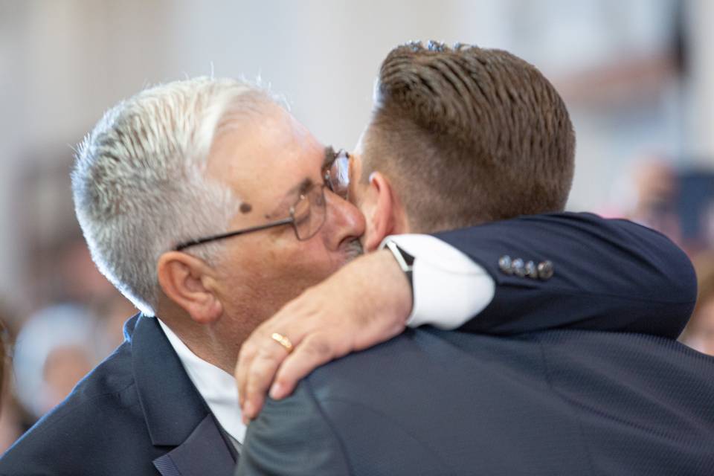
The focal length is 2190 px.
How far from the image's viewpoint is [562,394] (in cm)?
334

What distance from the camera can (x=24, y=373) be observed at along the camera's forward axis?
1122 centimetres

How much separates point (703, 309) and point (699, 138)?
785cm

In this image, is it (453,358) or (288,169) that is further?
(288,169)

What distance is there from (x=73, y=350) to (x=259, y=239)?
21.8 ft

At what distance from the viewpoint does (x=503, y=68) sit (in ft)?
11.8

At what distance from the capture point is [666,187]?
10.1m

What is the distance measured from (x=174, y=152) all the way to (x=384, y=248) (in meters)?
0.91

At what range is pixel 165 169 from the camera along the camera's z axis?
14.1 ft

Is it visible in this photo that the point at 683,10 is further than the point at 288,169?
Yes

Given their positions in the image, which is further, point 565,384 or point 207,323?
point 207,323

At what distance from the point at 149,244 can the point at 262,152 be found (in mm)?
310

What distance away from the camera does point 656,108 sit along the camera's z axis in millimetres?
16406

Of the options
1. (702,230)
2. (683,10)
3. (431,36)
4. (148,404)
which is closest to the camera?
(148,404)

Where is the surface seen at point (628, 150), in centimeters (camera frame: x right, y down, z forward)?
(210, -68, 1697)

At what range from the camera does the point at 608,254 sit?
3602 mm

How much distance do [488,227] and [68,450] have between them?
1091 millimetres

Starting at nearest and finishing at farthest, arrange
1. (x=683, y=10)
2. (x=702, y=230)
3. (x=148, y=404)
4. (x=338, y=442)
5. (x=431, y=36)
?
(x=338, y=442), (x=148, y=404), (x=702, y=230), (x=683, y=10), (x=431, y=36)

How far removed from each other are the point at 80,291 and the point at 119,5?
606cm

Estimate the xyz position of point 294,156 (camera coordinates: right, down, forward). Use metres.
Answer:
(-0.13, -0.17, 4.46)

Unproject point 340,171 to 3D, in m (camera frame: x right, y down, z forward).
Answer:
(-0.04, -0.14, 4.62)

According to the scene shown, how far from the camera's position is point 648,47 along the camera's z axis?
15.7 meters

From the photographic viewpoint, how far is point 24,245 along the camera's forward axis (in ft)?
82.8
